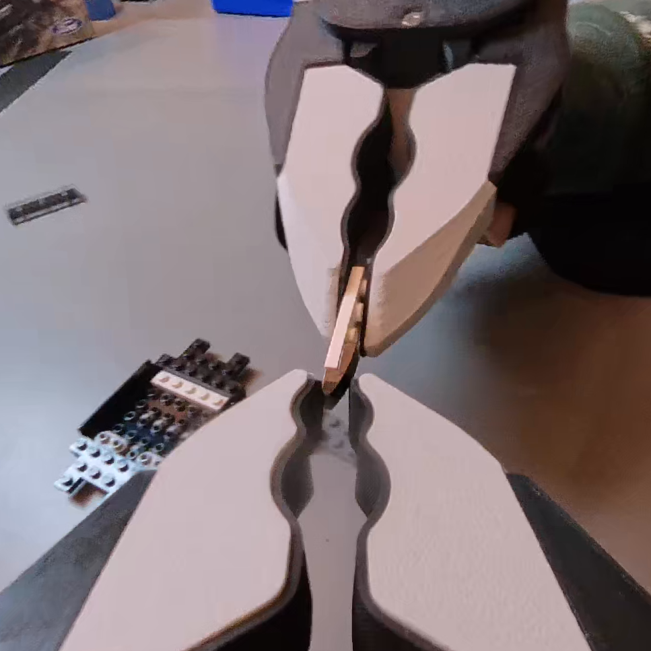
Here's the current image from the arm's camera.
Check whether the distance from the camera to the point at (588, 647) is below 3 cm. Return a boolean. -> False
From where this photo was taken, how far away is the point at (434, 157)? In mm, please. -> Approximately 161 mm.
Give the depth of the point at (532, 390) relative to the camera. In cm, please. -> Approximately 24.4 cm.
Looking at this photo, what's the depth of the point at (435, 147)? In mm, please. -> Approximately 163 mm.
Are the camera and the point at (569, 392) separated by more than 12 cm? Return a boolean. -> True
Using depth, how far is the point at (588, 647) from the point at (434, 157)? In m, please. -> Approximately 0.132 m.
